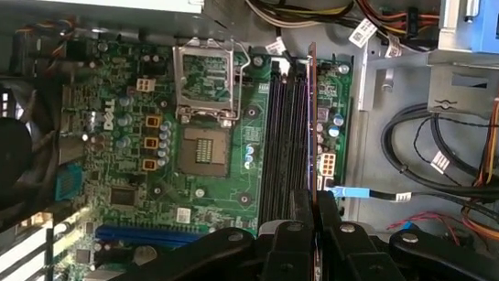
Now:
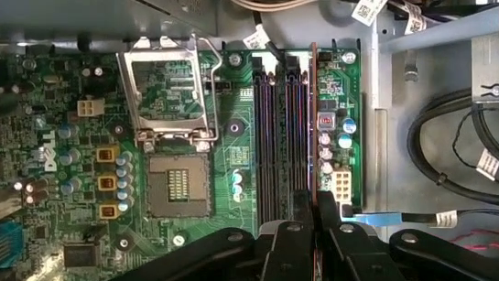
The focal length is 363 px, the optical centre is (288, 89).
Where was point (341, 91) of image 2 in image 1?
[335, 93]
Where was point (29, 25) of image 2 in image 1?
[125, 22]
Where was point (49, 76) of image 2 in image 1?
[116, 57]
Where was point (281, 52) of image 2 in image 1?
[293, 59]
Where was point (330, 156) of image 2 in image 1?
[321, 140]
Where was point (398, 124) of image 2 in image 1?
[376, 123]
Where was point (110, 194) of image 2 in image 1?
[151, 152]
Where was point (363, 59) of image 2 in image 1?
[355, 72]
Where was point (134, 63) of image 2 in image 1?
[184, 55]
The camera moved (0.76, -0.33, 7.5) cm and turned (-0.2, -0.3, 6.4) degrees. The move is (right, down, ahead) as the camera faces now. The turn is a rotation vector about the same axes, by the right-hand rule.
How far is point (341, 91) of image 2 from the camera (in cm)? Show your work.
Match in image 1: (335, 93)
Lens distortion: small
With the camera's turn undone = (335, 93) rotated by (0.2, 0.3, -6.4) degrees = (337, 86)
Disparity in y = 86 − 91 = -5 px, too small to triangulate
Estimated depth ≈ 23.2 cm
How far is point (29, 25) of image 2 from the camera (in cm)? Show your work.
Match in image 1: (125, 22)
Lens distortion: small
With the camera's turn undone = (125, 22) rotated by (0.2, 0.3, -6.4) degrees = (121, 39)
Disparity in x = 121 − 29 = 92 px
Pixels from centre = 121 − 288 = -167 px
Depth = (focal length × move right − pixels from centre × move ahead) ÷ disparity = (363 × 0.76 − (-167) × 7.5) ÷ 92 = (275.88 − (-1252.5)) ÷ 92 = 1528.38 ÷ 92 = 16.6 cm
